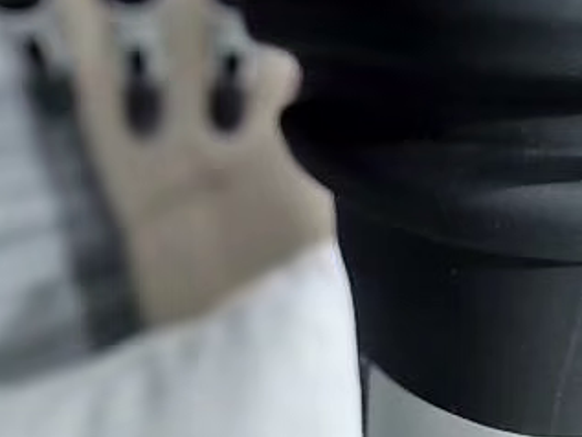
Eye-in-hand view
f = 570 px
What's the distance from my viewpoint to pixel <454, 105>? Measure in m. -> 0.073 m.
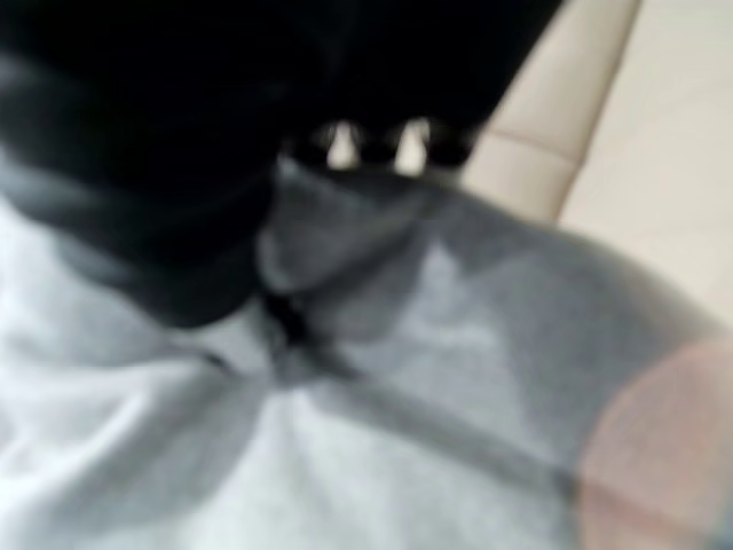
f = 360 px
What's the distance from my viewpoint to pixel <678, 419>? Measure in m. -> 0.079 m.
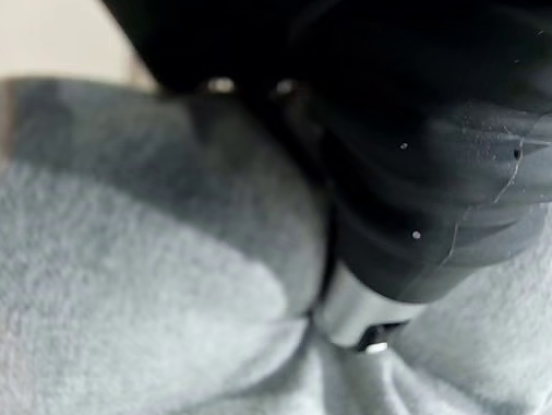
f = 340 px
What's the distance from my viewpoint to pixel <367, 250>? Measure in m. -> 0.061 m.
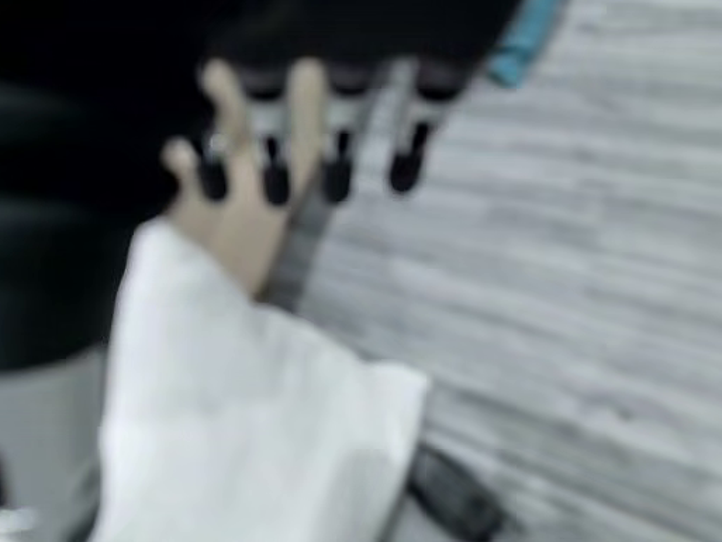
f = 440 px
What's the distance from my viewpoint to pixel <89, 383>? Measure in m. -> 0.077 m.
